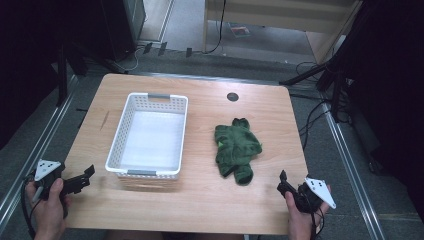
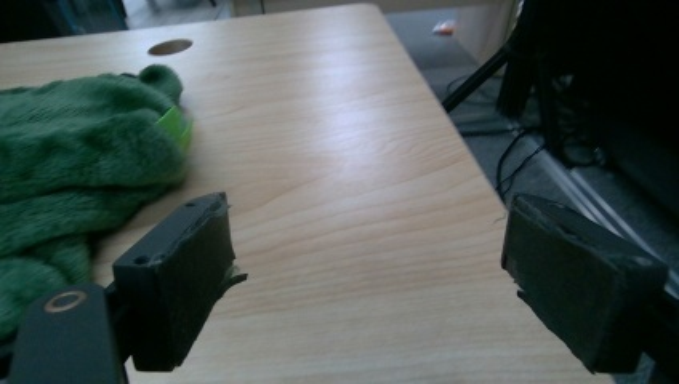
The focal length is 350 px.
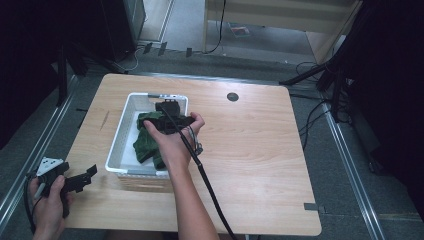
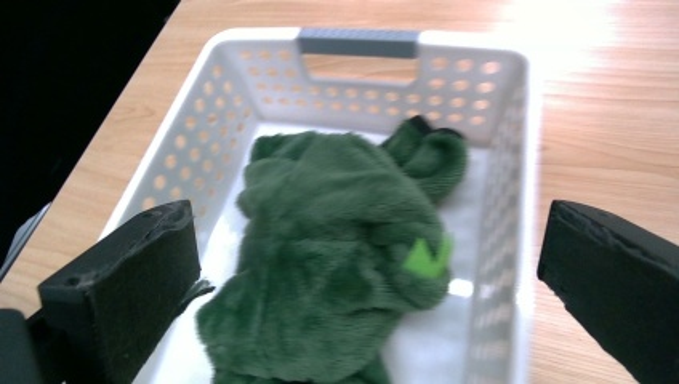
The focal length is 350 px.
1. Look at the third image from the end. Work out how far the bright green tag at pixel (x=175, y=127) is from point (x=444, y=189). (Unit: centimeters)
15.6 cm.
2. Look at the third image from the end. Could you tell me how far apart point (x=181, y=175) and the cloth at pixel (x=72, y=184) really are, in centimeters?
5.0 cm.
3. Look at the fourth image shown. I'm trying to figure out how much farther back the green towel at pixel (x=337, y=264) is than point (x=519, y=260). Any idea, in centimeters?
3.6 cm.
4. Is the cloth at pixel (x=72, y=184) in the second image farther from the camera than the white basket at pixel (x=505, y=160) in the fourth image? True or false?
False.
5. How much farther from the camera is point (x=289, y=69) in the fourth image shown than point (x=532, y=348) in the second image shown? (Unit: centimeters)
12.2 cm.
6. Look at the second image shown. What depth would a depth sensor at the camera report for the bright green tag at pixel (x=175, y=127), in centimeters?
19.7 cm.
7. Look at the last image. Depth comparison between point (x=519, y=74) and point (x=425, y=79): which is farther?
Point (x=425, y=79).
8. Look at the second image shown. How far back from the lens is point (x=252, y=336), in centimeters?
14.2 cm.
